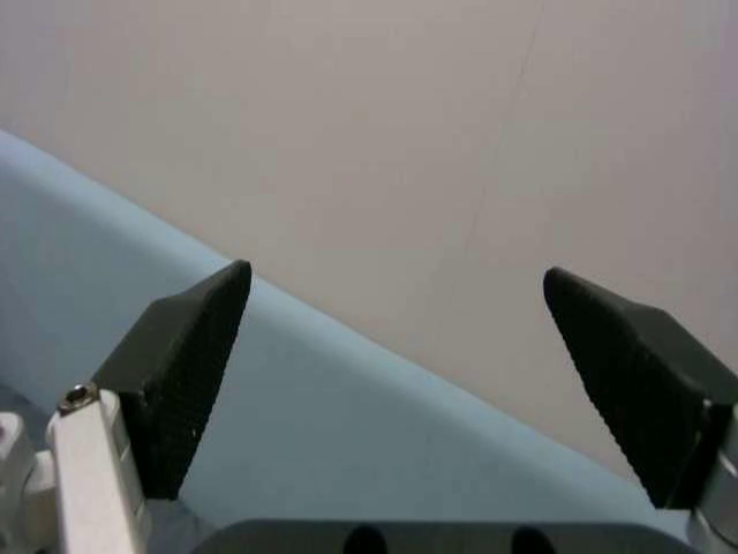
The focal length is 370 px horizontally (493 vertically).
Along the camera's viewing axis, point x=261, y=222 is 497 mm out.
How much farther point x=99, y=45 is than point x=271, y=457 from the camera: 155 mm.
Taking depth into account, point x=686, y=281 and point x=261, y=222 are 520 mm apart.
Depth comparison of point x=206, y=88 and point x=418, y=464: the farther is point x=206, y=88.
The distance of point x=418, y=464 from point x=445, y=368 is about 129 mm.
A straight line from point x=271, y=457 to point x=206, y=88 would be 379 mm long.
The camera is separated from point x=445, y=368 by 464 mm.
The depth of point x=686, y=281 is 427 mm.
